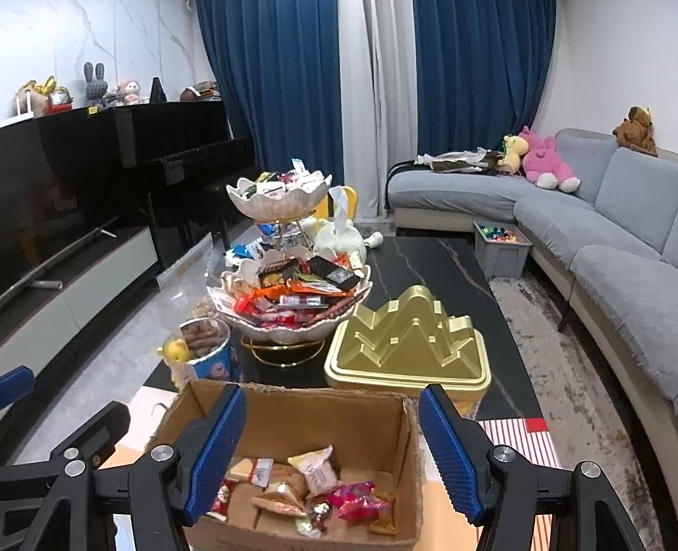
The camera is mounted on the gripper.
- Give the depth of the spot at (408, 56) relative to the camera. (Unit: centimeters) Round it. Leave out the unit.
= 205
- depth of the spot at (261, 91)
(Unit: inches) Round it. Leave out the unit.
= 89
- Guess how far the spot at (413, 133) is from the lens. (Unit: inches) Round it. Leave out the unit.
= 92
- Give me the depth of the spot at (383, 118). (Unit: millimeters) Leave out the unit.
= 2249
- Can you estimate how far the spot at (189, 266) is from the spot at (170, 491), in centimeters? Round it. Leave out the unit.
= 57
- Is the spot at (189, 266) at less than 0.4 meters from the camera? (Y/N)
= N
